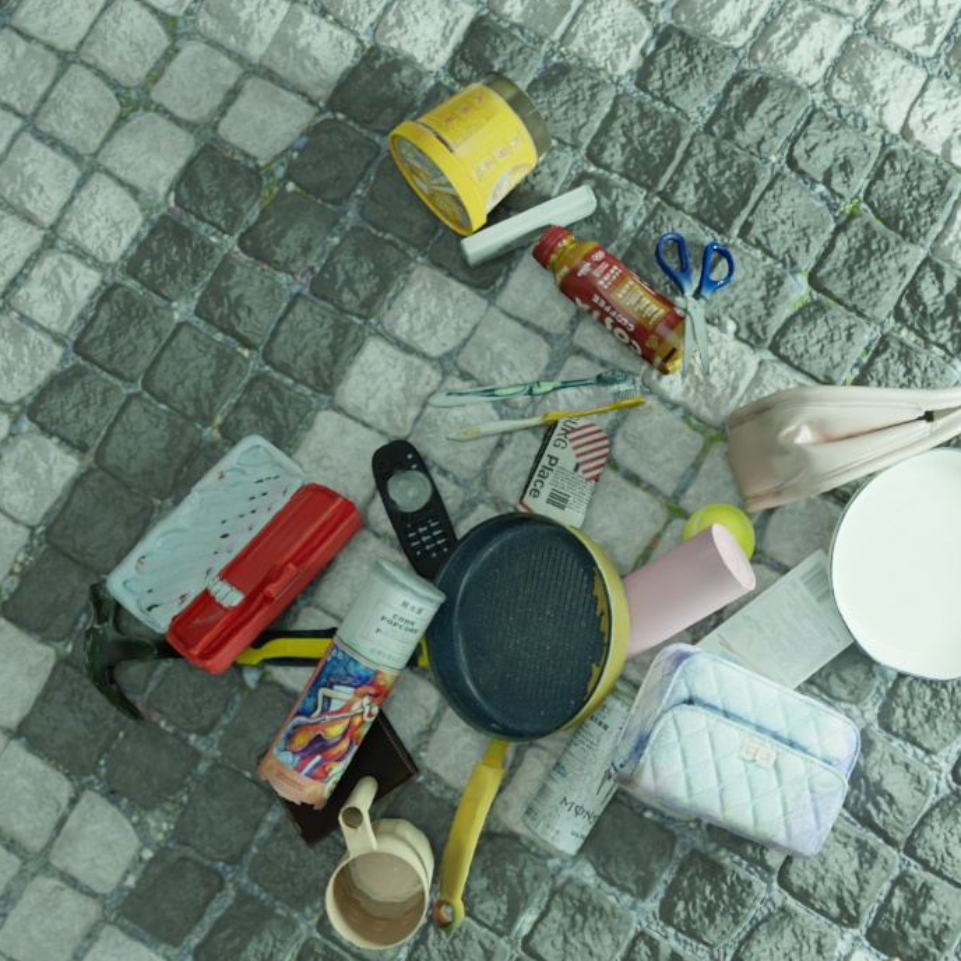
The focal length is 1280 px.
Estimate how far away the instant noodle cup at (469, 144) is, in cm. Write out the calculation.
Edge pixels: (415, 193), (534, 105)
Actual size ≈ 13.9 cm
Size in the image = sqrt((534 - 415)^2 + (193 - 105)^2) = 148 px
Depth = focal length * actual size / size in the image = 1280 * 13.9 / 148 = 120.2 cm
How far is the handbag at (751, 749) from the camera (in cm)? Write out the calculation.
Edge pixels: (630, 710), (844, 798)
Actual size ≈ 19.8 cm
Size in the image = sqrt((844 - 630)^2 + (798 - 710)^2) = 231 px
Depth = focal length * actual size / size in the image = 1280 * 19.8 / 231 = 109.7 cm
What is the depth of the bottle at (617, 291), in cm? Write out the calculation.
Edge pixels: (540, 236), (682, 352)
Actual size ≈ 17.2 cm
Size in the image = sqrt((682 - 540)^2 + (352 - 236)^2) = 183 px
Depth = focal length * actual size / size in the image = 1280 * 17.2 / 183 = 120.3 cm
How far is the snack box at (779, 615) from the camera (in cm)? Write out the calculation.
Edge pixels: (704, 650), (825, 553)
Actual size ≈ 14.0 cm
Size in the image = sqrt((825 - 704)^2 + (650 - 553)^2) = 155 px
Depth = focal length * actual size / size in the image = 1280 * 14.0 / 155 = 115.6 cm
